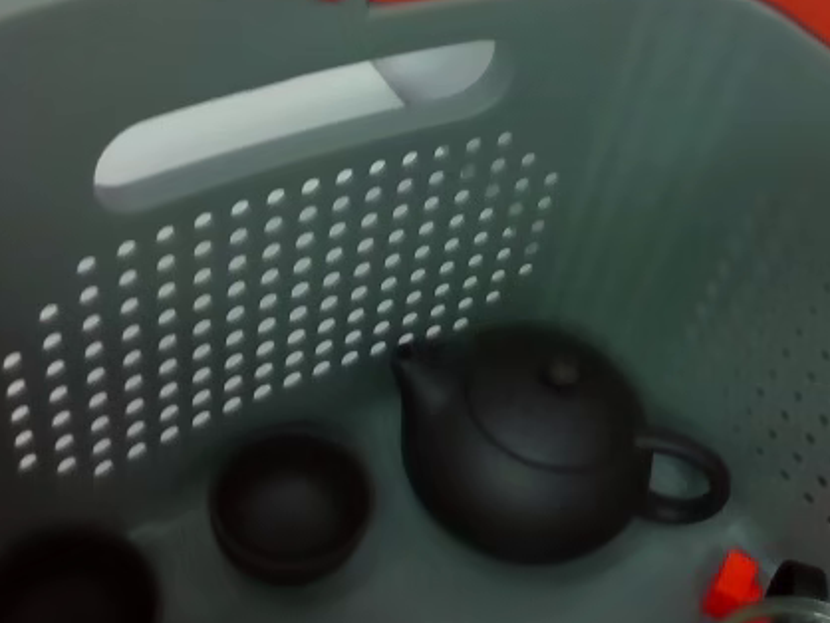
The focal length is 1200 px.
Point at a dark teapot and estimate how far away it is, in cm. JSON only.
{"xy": [529, 443], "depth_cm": 34.3}
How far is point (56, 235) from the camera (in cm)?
26.4
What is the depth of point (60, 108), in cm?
24.2
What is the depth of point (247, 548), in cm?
33.9
